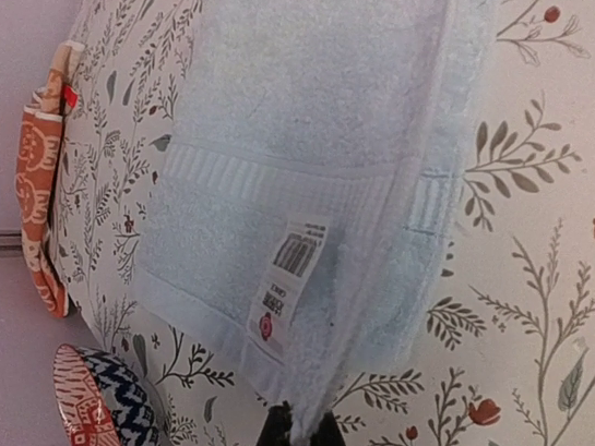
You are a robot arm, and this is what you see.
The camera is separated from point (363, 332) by 14 cm.
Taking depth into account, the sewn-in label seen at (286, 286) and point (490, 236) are 9 cm apart.
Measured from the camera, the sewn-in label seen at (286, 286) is 17 cm away.
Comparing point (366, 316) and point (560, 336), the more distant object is point (366, 316).
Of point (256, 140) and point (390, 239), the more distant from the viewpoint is point (256, 140).
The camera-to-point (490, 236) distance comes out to 12 cm.
